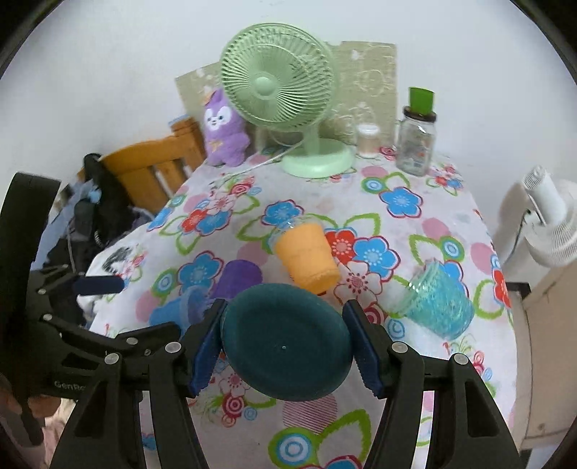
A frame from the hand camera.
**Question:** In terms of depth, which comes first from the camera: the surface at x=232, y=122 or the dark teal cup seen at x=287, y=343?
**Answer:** The dark teal cup seen at x=287, y=343 sits closer.

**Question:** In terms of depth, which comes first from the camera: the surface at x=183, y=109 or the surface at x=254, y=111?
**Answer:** The surface at x=254, y=111 sits closer.

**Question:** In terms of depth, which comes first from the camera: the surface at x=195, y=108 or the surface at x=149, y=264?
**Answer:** The surface at x=149, y=264 sits closer.

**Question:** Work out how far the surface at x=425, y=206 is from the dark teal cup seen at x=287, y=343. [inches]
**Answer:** I get 15.0 inches.

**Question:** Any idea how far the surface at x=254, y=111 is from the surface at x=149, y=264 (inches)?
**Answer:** 13.8 inches or so.

